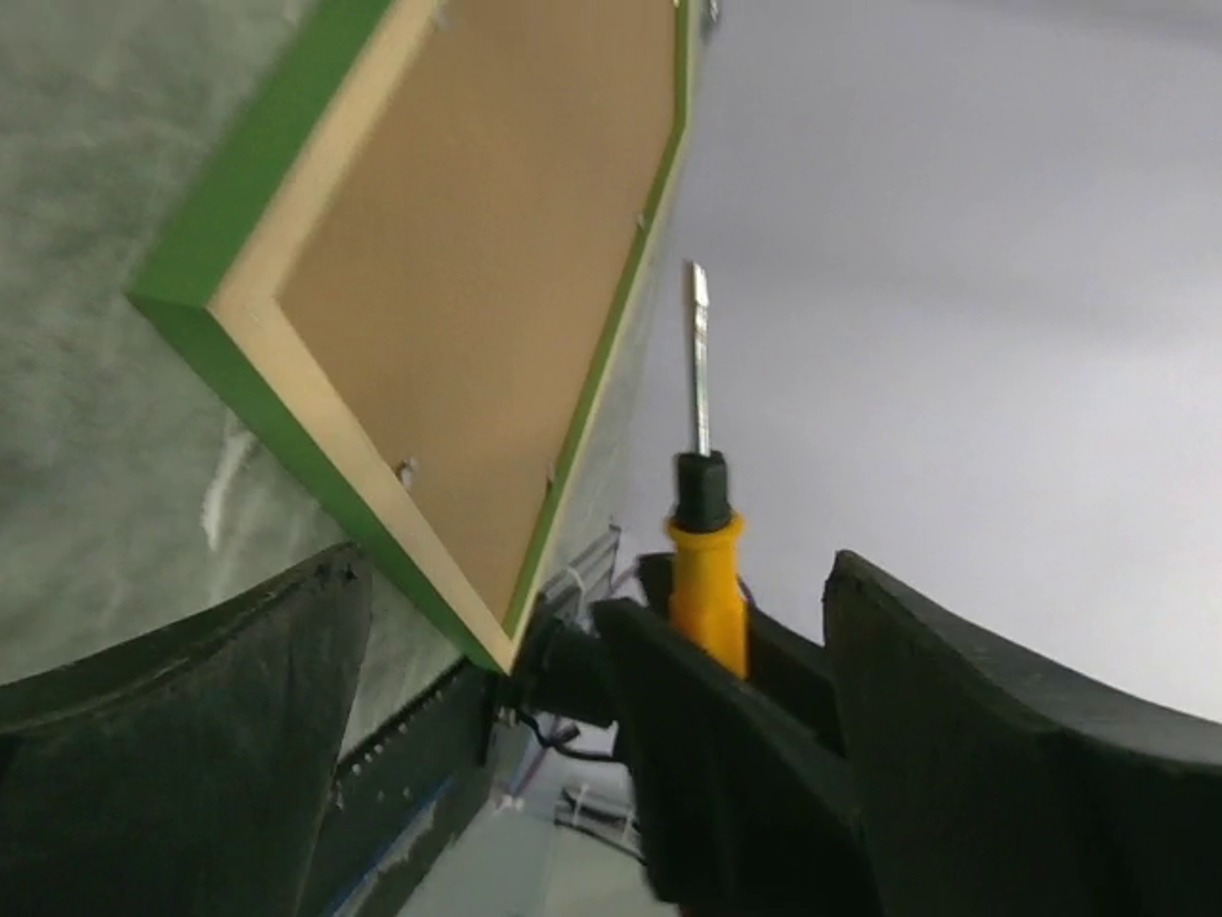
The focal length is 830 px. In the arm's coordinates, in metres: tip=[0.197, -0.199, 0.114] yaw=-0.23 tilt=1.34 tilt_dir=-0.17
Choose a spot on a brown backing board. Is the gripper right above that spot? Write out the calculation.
Brown backing board: pixel (449, 285)
Where the gripper would land: (92, 456)
Offset right in the picture ~ 0.136 m
Offset up in the picture ~ -0.048 m, after correcting for the viewing angle (in raw pixels, the point is above the landing spot)
Picture right, in the arm's axes = (cos(yaw), sin(yaw)) = (cos(-0.23), sin(-0.23)) = (0.974, -0.228)
Picture up, in the arm's axes = (-sin(yaw), cos(yaw)) = (0.228, 0.974)
Move = offset right * picture right + offset up * picture up = 0.136 * (0.974, -0.228) + (-0.048) * (0.228, 0.974) = (0.122, -0.078) m
Goal = tip + move = (0.197, -0.199) + (0.122, -0.078) = (0.319, -0.277) m
Distance to move = sqrt(0.122**2 + (-0.078)**2) = 0.145 m
Lined up (within 0.02 m)? 0.145 >= 0.02, so no
